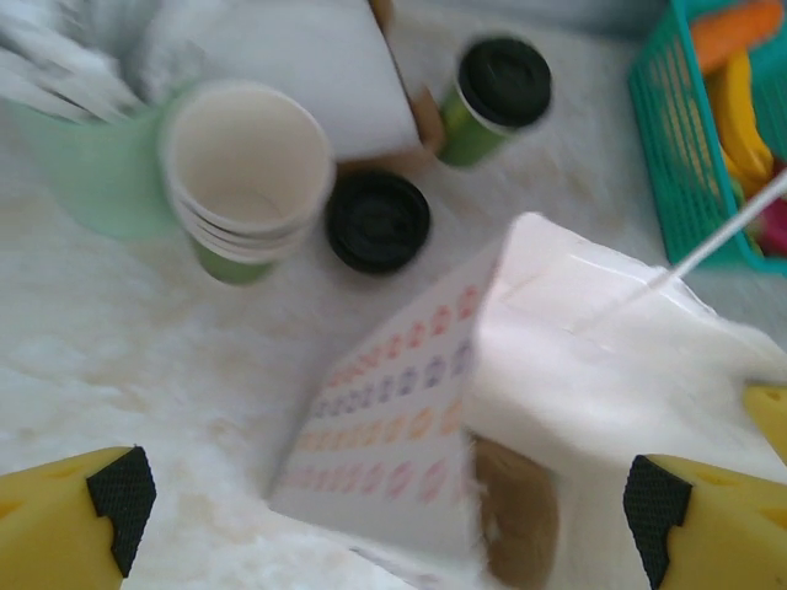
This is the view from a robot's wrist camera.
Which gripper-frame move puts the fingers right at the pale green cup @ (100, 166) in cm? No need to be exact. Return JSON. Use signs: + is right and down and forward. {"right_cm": -16, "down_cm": -2, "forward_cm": 20}
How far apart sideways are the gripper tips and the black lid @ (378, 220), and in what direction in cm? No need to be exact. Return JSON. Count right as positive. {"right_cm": -1}
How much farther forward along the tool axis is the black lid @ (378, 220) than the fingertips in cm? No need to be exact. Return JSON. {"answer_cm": 35}
